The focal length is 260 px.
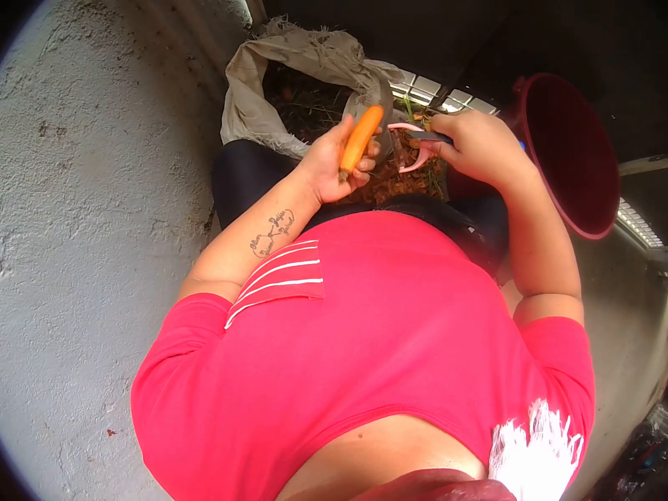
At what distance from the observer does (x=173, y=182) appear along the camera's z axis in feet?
2.052

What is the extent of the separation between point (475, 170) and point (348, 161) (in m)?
0.162

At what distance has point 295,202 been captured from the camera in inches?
13.06

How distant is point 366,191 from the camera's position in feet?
2.777

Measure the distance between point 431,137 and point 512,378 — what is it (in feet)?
0.898

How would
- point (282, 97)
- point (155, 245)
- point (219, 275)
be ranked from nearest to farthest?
point (219, 275)
point (155, 245)
point (282, 97)

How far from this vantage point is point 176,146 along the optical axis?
59.2cm

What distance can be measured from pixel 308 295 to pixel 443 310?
120 mm

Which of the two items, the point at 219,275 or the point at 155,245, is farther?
the point at 155,245

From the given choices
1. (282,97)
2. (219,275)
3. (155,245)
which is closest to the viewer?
(219,275)

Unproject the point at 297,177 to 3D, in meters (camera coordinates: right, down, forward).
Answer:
(-0.048, -0.095, 0.323)

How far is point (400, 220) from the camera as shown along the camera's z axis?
0.348 meters

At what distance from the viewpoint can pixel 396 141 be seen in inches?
12.02

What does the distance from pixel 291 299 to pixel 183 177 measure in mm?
676

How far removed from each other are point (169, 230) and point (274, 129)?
1.418 ft

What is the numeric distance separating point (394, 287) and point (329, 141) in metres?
0.199

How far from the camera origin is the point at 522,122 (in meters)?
0.373

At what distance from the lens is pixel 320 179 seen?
0.323m

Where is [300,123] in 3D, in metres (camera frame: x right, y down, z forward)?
(-0.102, -0.374, 0.692)

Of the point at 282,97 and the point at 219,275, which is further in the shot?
the point at 282,97

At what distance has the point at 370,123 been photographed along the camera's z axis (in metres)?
0.328

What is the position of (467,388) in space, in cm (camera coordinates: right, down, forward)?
(10.3, 10.9, 16.0)
